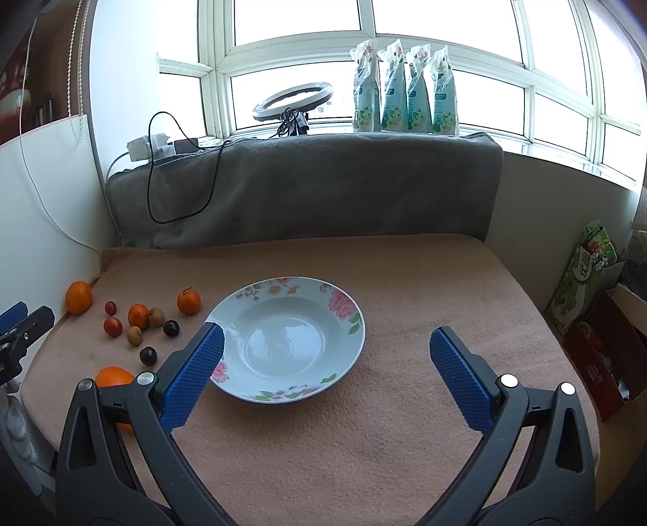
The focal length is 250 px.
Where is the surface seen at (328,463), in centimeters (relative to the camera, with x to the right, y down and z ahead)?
(0.3, 16.6, 14.9)

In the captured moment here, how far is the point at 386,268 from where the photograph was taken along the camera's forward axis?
368 mm

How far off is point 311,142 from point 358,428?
1.220 feet

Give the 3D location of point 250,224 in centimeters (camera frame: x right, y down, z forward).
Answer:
(-12.8, -5.4, 41.2)

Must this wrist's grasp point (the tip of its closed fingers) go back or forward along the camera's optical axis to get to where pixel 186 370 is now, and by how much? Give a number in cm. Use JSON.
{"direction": "back", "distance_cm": 5.7}

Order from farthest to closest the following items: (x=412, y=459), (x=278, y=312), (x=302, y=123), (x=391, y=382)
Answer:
(x=302, y=123)
(x=278, y=312)
(x=391, y=382)
(x=412, y=459)

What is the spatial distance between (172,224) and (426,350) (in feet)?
1.605

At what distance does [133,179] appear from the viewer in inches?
15.56

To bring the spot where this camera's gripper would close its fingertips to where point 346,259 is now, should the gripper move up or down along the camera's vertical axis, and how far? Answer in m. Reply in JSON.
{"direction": "up", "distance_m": 0.032}

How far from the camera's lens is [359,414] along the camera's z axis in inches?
7.34

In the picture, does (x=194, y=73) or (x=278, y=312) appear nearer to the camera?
(x=278, y=312)

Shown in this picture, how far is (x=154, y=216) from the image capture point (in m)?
0.417

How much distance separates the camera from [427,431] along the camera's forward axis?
16.1 centimetres

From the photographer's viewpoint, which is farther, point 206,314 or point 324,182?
point 324,182

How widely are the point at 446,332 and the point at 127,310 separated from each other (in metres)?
0.452

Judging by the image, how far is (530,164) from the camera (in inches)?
13.24

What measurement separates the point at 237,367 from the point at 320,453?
121mm

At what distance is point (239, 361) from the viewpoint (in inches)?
9.32

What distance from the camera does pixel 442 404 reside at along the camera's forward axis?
18.0 cm

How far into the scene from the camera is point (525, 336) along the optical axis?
221mm

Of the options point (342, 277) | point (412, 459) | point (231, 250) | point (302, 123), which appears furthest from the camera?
point (231, 250)

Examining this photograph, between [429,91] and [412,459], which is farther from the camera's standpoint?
[429,91]

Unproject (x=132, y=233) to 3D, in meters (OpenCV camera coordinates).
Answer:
(-0.453, -0.054, 0.457)

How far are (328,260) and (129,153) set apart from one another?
1.721 ft

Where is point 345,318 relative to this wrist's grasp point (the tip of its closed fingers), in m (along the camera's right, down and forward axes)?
(0.022, 0.032, 0.139)

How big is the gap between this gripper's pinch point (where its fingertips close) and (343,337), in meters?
0.129

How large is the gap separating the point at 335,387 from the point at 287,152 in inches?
12.82
